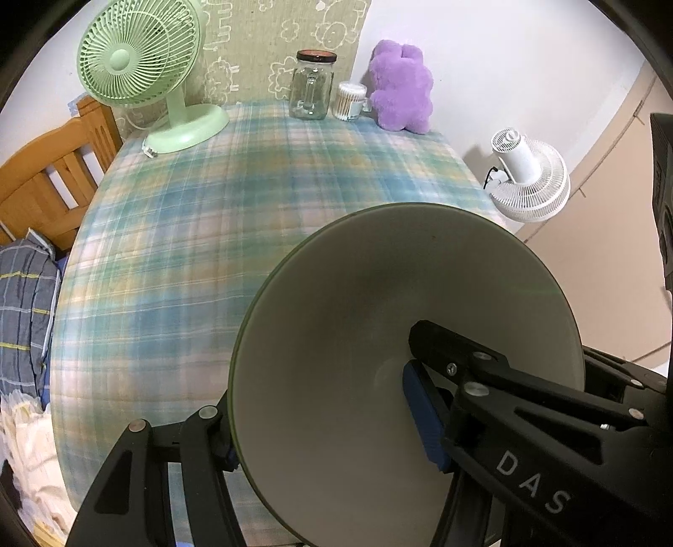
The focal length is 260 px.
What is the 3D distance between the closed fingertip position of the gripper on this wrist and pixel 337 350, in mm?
21

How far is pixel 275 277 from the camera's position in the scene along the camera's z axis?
76mm

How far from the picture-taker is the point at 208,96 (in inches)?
15.15

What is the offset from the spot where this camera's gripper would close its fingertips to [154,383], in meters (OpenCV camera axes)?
(-0.176, 0.051, 0.058)

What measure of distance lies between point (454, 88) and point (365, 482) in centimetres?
77.3

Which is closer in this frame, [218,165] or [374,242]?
[374,242]

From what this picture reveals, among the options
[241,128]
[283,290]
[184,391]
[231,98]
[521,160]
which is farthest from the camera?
[521,160]

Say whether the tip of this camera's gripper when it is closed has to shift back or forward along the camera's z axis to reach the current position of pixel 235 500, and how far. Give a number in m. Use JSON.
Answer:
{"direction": "forward", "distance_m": 0.028}

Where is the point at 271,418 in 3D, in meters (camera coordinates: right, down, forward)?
(-0.022, 0.041, 0.076)

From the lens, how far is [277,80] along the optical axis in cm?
40.3

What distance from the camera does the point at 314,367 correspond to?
0.336 ft

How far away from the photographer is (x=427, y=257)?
103 millimetres

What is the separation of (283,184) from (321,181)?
0.05 meters

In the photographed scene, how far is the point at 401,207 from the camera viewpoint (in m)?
0.09

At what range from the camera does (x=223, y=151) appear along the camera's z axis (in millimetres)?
340

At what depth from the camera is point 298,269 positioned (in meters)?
0.08

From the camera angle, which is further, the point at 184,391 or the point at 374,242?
the point at 184,391

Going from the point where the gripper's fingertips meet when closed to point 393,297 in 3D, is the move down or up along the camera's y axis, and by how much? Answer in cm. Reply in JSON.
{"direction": "up", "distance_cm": 3.3}

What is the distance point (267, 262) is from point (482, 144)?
80.6cm

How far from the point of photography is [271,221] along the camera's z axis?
0.29 m

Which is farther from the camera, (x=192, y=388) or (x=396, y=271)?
(x=192, y=388)

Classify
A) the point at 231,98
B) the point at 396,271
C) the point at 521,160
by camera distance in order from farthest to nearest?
the point at 521,160 → the point at 231,98 → the point at 396,271

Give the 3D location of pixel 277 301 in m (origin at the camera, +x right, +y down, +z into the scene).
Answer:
(-0.019, 0.003, 0.079)

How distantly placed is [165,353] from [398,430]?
0.714ft

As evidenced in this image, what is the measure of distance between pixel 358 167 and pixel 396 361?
331 millimetres

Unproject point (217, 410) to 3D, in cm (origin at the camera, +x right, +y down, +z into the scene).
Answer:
(-4.2, 4.0, 7.6)

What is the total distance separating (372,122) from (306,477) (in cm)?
57.1
